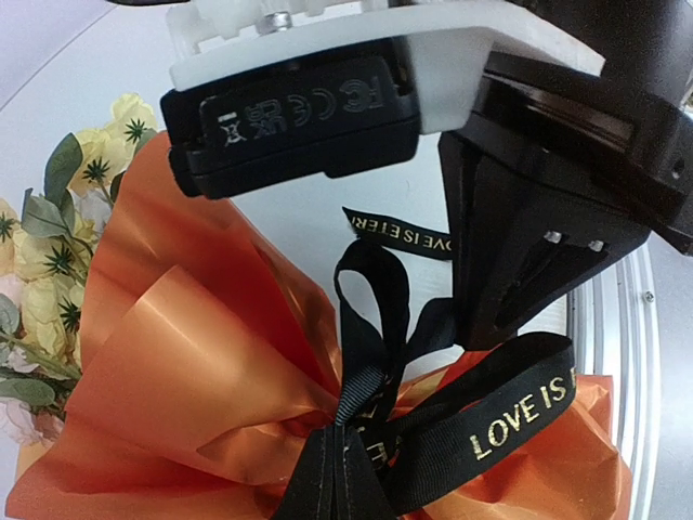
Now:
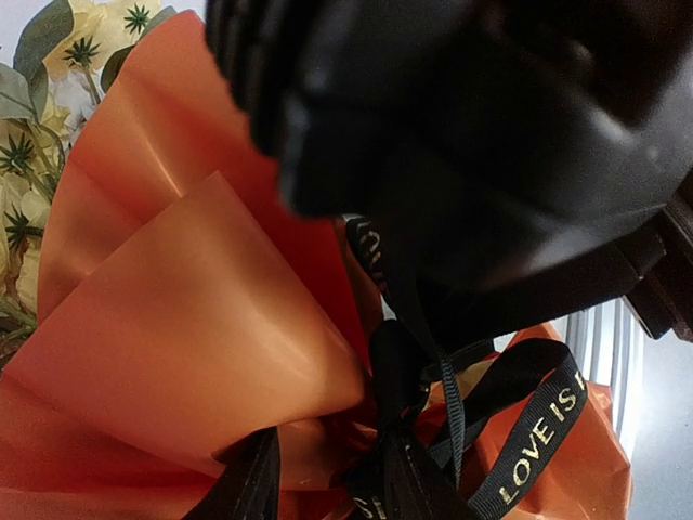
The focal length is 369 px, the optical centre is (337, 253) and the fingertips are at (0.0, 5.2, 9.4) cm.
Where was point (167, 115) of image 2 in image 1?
[155, 218]
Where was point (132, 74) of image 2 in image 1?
[127, 191]
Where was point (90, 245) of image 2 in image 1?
[108, 326]
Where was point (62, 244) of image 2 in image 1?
[91, 324]
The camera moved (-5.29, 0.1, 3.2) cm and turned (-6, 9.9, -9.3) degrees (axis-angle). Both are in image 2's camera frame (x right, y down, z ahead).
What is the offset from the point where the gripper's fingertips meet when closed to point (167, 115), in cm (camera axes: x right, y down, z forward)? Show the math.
Same point in image 1: (155, 218)
Lens distortion: large, but it has little effect on this depth
Without the rotation = (155, 218) rotated by (6, -9.9, 9.3) degrees = (75, 134)
Disparity in x = 75 - 167 = -92 px
Pixels from centre = 75 - 337 = -262 px
Depth = (focal length * move right - pixels from centre * move ahead) / disparity = (369 * (-5.29) - (-262) * 3.2) / (-92) = (-1952.01 - (-838.4)) / (-92) = -1113.61 / (-92) = 12.1 cm
Right of the camera ~ -6.3 cm
Down from the camera ~ -5.1 cm
Offset = (right, down, depth) - fingertips = (-6.3, -5.1, 12.1) - (0.0, 5.2, 9.4) = (-6.3, -10.3, 2.7) cm
Would the fingertips close on that exact spot? no
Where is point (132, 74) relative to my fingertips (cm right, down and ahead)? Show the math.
Same point in image 1: (127, 191)
Lens distortion: large, but it has little effect on this depth
Without the rotation = (127, 191) rotated by (6, -9.9, 9.3) degrees = (43, 95)
Disparity in x = 43 - 132 = -89 px
Pixels from centre = 43 - 337 = -294 px
Depth = (focal length * move right - pixels from centre * move ahead) / disparity = (369 * (-5.29) - (-294) * 3.2) / (-89) = (-1952.01 - (-940.8)) / (-89) = -1011.21 / (-89) = 11.4 cm
Right of the camera ~ -7.8 cm
Down from the camera ~ -6.8 cm
Offset = (right, down, depth) - fingertips = (-7.8, -6.8, 11.4) - (0.0, 5.2, 9.4) = (-7.8, -12.0, 2.0) cm
Would the fingertips close on that exact spot? no
